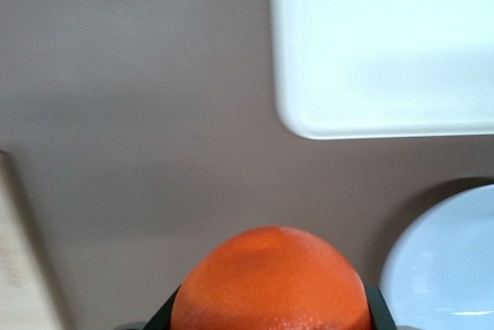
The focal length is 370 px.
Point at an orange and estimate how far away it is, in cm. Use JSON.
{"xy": [271, 317], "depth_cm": 11.0}
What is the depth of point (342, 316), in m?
0.12
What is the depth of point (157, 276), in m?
0.41
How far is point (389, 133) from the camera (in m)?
0.35
